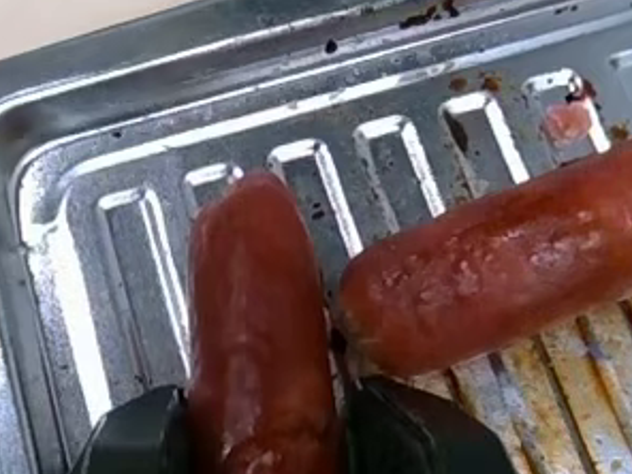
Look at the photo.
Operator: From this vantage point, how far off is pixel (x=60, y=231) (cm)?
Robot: around 11.2cm
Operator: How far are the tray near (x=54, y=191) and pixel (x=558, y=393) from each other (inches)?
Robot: around 2.8in
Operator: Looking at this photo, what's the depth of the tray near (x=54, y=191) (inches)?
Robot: around 4.5in
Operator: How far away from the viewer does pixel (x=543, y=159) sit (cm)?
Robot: around 12.2cm
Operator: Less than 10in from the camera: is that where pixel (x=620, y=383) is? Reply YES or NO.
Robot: YES
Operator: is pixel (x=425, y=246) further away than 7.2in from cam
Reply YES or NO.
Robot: NO
